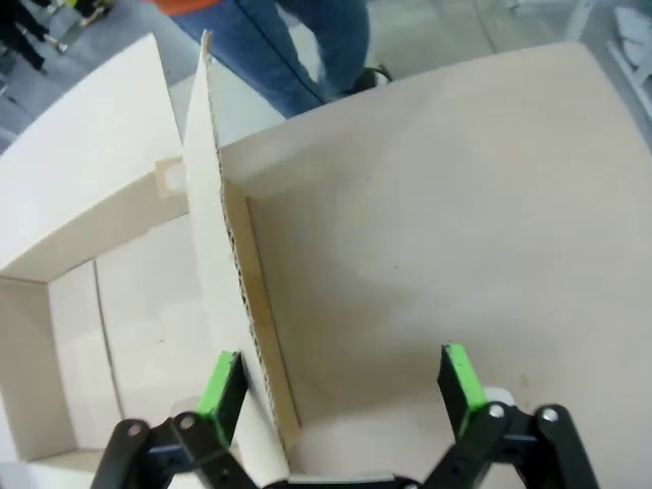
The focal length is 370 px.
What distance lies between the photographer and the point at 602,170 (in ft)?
0.91

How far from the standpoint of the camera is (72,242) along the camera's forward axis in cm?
34.4

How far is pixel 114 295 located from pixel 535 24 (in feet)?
5.65

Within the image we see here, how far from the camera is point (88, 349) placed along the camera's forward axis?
38.3cm

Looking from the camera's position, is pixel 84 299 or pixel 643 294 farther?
pixel 84 299

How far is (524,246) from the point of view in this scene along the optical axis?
28.8 centimetres

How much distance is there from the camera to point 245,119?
52.95 inches

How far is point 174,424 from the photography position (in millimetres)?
92

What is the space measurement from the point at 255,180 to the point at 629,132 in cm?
39.7

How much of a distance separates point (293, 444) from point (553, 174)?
1.123 feet

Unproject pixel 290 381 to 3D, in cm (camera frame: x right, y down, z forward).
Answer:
(-3.3, 11.5, 31.9)

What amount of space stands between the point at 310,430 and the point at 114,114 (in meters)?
0.34

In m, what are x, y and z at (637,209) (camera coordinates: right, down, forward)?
(0.297, -0.043, 0.262)

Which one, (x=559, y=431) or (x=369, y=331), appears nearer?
(x=559, y=431)

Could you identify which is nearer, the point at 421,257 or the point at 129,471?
the point at 129,471

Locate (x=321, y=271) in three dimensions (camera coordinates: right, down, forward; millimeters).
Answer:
(-5, 15, 329)

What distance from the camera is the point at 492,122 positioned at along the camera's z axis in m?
0.31

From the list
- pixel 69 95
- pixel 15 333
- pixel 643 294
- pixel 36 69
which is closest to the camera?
pixel 643 294

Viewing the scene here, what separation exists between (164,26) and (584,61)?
2.17m

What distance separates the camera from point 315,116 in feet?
1.17

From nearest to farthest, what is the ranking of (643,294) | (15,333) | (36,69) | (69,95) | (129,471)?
1. (129,471)
2. (643,294)
3. (69,95)
4. (15,333)
5. (36,69)

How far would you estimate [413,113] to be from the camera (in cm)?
33.3

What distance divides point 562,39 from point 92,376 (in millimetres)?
1820
